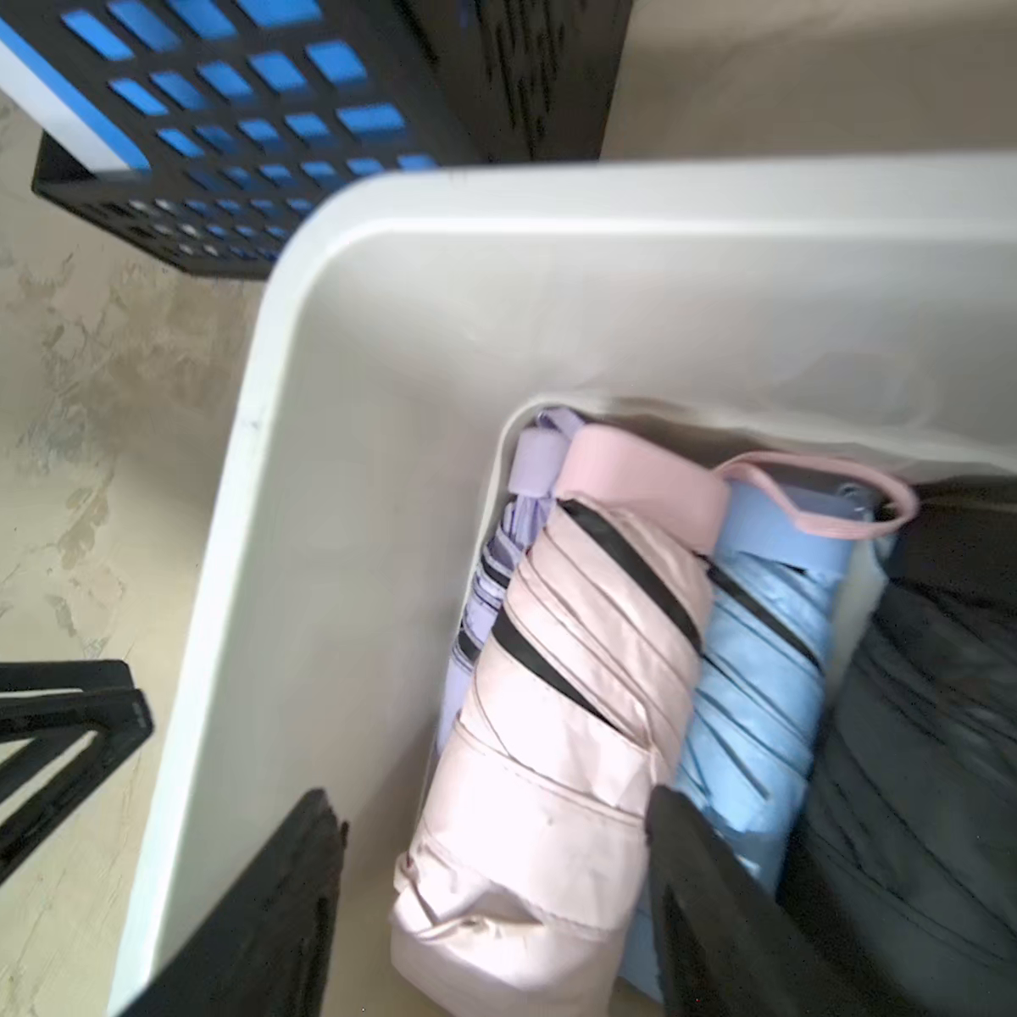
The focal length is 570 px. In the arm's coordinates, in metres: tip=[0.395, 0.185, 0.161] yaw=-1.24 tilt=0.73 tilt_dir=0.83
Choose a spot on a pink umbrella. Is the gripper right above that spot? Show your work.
Pink umbrella: at (569, 704)
Going straight down, the gripper lands at: (587, 748)
Gap right in the image ≈ -0.005 m
Gap up in the image ≈ 0.010 m
Image right, in the arm's axes = (cos(yaw), sin(yaw)) = (cos(-1.24), sin(-1.24)) = (0.325, -0.946)
Image up, in the arm's axes = (-sin(yaw), cos(yaw)) = (0.946, 0.325)
Move = gap right × image right + gap up × image up = -0.005 × (0.325, -0.946) + 0.010 × (0.946, 0.325) = (0.008, 0.008) m
Target = tip + move = (0.395, 0.185) + (0.008, 0.008) = (0.403, 0.193) m
Length of the move = √(0.008² + 0.008²) = 0.011 m
Lined up (within 0.02 m)? 0.011 < 0.02, so yes
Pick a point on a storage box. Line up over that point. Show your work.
Storage box: at (305, 440)
Going straight down, the gripper lands at: (587, 748)
Gap right in the image ≈ -0.053 m
Gap up in the image ≈ 0.069 m
Image right, in the arm's axes = (cos(yaw), sin(yaw)) = (cos(-1.24), sin(-1.24)) = (0.325, -0.946)
Image up, in the arm's axes = (-sin(yaw), cos(yaw)) = (0.946, 0.325)
Move = gap right × image right + gap up × image up = -0.053 × (0.325, -0.946) + 0.069 × (0.946, 0.325) = (0.048, 0.073) m
Target = tip + move = (0.395, 0.185) + (0.048, 0.073) = (0.443, 0.258) m
Length of the move = √(0.048² + 0.073²) = 0.087 m
Lined up to begin with (within 0.02 m)? 0.087 ≥ 0.02, so no
